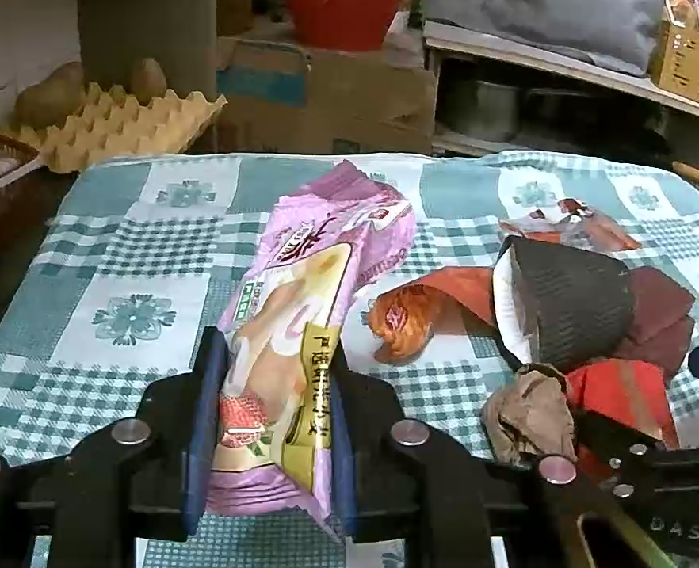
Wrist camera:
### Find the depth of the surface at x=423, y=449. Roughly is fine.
76 mm.

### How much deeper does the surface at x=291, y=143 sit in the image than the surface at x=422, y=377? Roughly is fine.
515 mm.

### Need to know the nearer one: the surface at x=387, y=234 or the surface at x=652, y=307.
The surface at x=387, y=234.

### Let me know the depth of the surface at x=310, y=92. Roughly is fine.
727 mm.

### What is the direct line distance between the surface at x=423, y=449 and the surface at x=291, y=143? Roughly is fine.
756 mm.

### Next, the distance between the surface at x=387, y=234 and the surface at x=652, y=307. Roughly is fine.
249 mm.

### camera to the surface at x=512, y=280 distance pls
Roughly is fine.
270 mm.

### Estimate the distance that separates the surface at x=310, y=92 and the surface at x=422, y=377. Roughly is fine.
589 mm.

